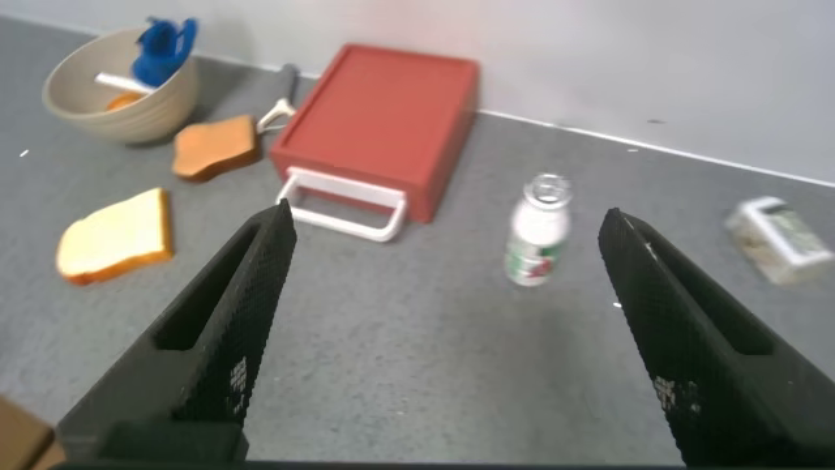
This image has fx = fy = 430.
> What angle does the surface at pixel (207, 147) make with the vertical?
about 88 deg
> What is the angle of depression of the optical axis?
about 57 deg
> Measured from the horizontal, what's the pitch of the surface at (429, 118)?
about 1 deg
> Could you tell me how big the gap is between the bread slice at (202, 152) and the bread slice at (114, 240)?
about 3 cm
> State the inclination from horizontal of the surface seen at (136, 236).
about 1 deg
